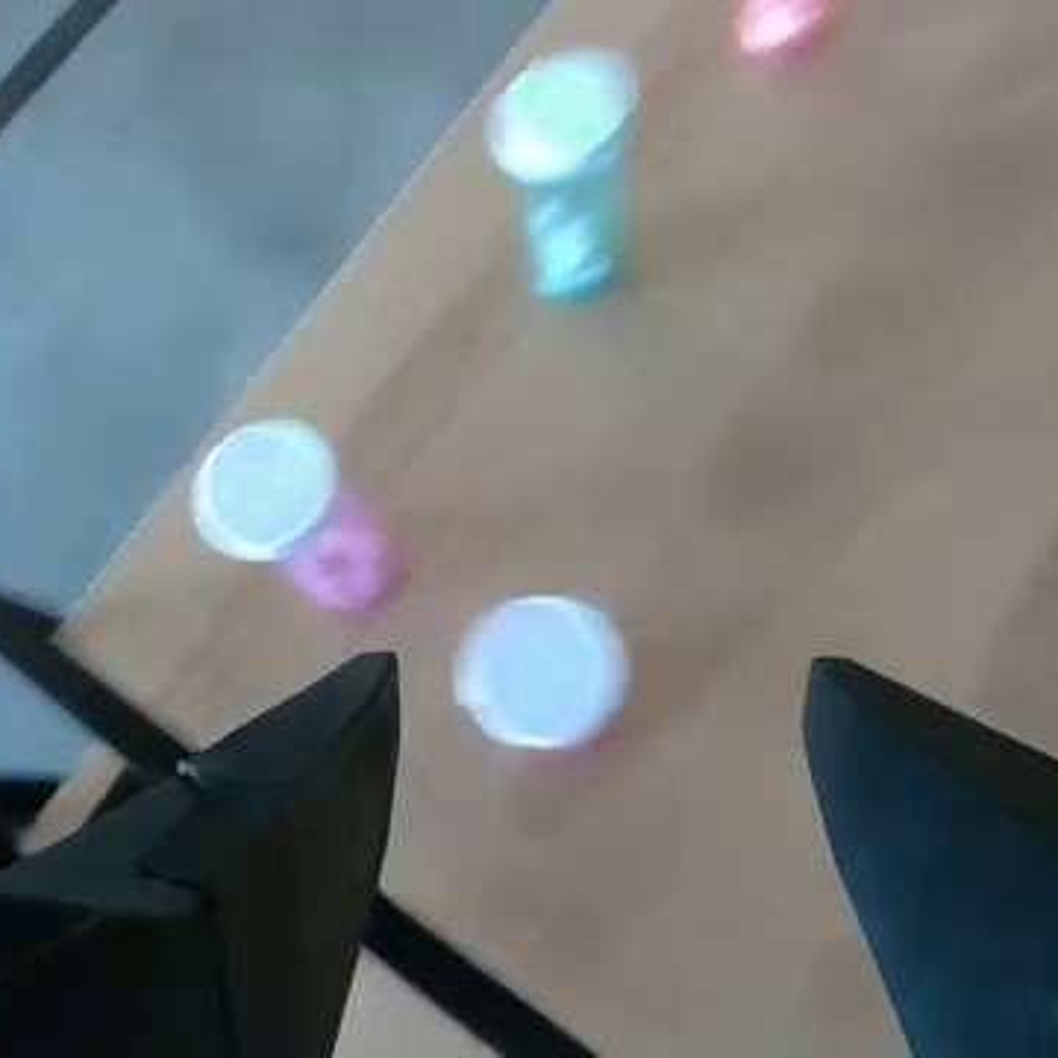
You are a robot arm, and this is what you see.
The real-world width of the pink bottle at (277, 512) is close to 0.9 in.
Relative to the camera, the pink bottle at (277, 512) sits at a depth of 7.0 in.
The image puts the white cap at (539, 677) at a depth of 6.5 in.
